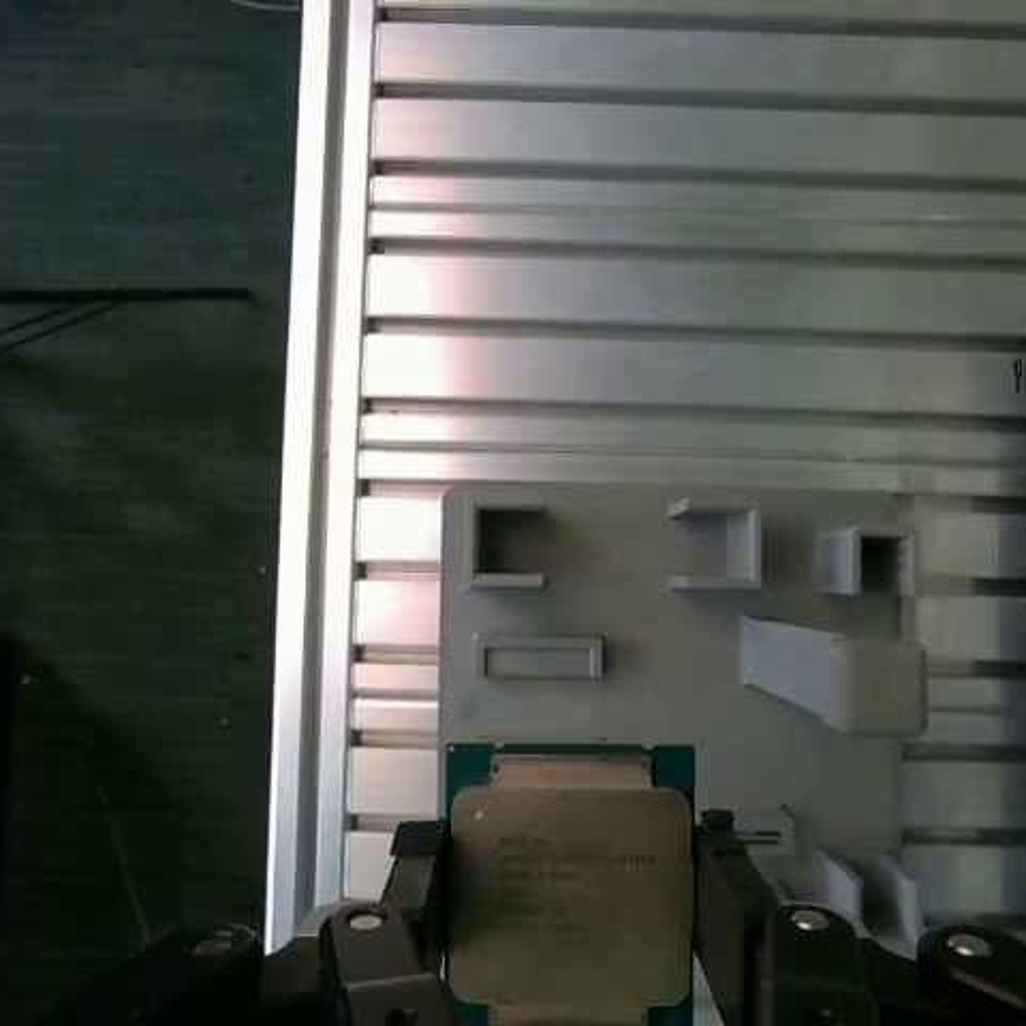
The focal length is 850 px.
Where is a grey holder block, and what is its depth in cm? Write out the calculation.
Pixel: (860, 685)
Opposite edges: (824, 721), (838, 635)
Size in the image = sqrt((838 - 824)**2 + (721 - 635)**2) = 87 px
Physical size ~ 2.9 cm
Distance = focal length * physical size / size in the image = 850 * 2.9 / 87 = 28.3 cm
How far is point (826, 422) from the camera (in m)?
0.41
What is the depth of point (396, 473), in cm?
41.3
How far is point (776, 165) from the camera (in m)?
0.42
